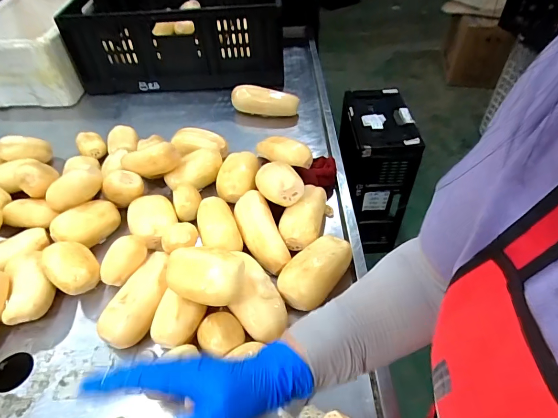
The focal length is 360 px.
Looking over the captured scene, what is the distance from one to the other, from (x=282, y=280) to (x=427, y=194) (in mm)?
1325

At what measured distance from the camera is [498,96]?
210.2 cm

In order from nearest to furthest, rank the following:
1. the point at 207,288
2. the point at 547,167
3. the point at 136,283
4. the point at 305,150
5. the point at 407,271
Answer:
the point at 547,167 → the point at 407,271 → the point at 207,288 → the point at 136,283 → the point at 305,150

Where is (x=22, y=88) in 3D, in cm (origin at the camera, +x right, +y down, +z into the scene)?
(-73.8, -34.6, 104.1)

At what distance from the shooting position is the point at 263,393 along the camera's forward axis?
313 mm

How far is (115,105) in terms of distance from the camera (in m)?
1.063

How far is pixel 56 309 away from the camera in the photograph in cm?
60.8

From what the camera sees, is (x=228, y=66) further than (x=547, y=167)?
Yes

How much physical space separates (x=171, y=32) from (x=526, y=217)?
111.3cm

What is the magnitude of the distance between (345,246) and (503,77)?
207.2 cm

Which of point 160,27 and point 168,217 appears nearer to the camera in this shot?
point 168,217

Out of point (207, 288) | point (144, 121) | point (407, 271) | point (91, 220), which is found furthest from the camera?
point (144, 121)

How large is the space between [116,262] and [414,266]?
47.2cm

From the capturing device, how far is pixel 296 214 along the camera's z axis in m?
0.656

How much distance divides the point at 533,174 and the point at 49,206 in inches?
29.97

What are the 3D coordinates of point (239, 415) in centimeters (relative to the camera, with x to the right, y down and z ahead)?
(-3.3, 17.4, 30.3)

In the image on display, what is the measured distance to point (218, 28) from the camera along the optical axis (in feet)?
3.389

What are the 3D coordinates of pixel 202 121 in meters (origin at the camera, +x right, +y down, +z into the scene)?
(-0.211, -0.242, 0.998)

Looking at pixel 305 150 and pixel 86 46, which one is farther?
pixel 86 46

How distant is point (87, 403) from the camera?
50.0 centimetres

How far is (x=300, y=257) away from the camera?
58.5 centimetres

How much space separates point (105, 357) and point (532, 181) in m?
0.586

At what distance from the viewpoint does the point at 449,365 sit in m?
0.244
